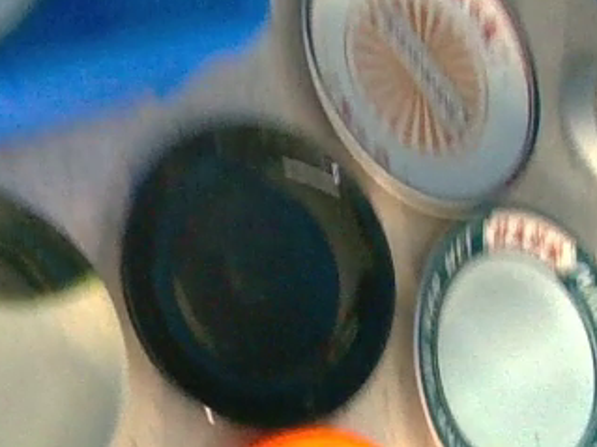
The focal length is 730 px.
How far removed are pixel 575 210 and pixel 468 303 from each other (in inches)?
5.36

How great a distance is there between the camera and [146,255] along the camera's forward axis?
0.314m

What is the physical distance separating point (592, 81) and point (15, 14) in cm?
39.5

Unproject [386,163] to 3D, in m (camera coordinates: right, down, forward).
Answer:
(0.048, -0.033, 0.421)

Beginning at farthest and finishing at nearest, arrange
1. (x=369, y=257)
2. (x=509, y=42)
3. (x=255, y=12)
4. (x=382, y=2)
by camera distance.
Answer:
(x=509, y=42), (x=382, y=2), (x=369, y=257), (x=255, y=12)

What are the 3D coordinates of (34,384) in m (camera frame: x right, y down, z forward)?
(-0.108, 0.066, 0.284)

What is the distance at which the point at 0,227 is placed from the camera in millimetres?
281

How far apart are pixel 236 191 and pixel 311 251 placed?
0.164 ft

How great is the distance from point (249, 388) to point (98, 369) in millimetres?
72

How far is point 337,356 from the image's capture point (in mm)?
360

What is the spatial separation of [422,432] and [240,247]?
0.146 m

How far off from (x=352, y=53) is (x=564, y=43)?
20.4 centimetres

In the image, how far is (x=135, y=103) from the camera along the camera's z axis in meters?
0.347

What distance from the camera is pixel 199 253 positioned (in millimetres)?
336

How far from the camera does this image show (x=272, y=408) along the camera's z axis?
329 mm

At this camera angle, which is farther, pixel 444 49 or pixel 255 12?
pixel 444 49

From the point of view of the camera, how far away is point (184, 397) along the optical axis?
0.322 metres

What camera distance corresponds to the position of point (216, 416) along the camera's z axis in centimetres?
31.2

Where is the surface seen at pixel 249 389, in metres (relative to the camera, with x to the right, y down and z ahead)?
(-0.022, 0.076, 0.329)

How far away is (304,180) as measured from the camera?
37.5cm

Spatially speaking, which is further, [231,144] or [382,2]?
[382,2]

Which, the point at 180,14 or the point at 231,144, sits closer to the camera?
the point at 180,14

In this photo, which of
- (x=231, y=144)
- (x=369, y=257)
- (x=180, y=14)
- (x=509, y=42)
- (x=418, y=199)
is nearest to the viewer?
(x=180, y=14)
